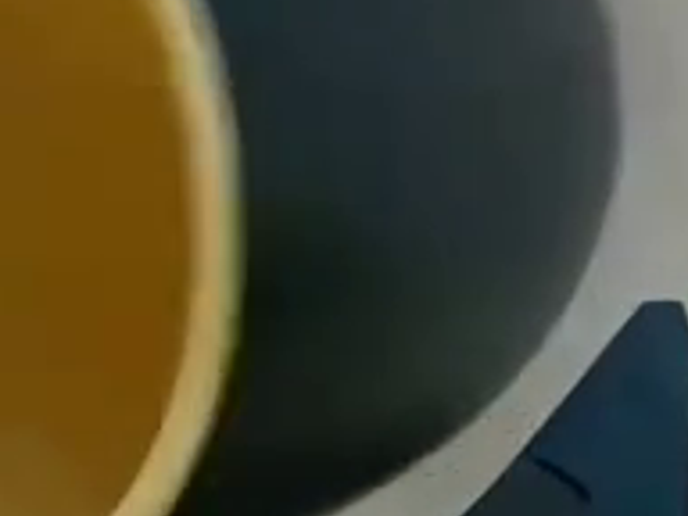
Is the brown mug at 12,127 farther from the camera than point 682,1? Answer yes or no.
no

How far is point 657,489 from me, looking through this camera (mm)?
69

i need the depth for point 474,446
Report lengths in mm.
209

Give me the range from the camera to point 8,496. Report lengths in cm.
12.6

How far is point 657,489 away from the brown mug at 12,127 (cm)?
10.2

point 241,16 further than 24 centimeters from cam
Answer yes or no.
no

